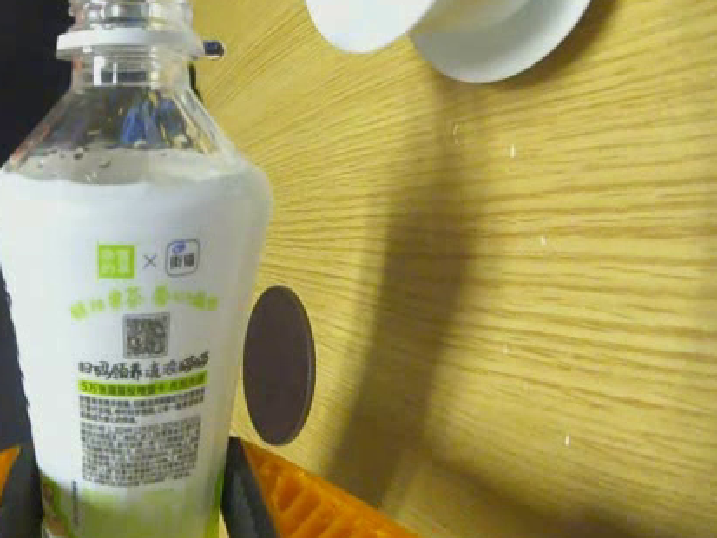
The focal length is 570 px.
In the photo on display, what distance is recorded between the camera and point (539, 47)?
15.0 cm

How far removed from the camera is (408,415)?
0.767ft

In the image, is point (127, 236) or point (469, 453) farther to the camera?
point (469, 453)

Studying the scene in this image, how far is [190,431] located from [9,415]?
0.555 meters

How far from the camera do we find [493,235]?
199 millimetres

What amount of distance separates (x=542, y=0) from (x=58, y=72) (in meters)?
0.541

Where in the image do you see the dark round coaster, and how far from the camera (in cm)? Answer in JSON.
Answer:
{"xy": [278, 365], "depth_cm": 34.0}

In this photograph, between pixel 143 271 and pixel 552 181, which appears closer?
pixel 143 271

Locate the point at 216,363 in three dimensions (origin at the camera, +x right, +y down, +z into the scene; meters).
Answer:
(-0.027, 0.021, 0.105)

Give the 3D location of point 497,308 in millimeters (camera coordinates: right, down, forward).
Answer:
(51, 16, 197)

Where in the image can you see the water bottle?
(131,318)

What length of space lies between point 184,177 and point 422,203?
0.518ft

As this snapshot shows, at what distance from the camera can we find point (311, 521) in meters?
0.113

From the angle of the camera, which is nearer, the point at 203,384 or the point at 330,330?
the point at 203,384

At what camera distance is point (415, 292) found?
23.7cm

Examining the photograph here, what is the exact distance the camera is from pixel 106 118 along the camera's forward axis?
88mm

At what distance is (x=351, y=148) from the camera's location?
0.904 ft

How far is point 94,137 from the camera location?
0.085 metres

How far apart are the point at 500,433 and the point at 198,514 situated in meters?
0.113
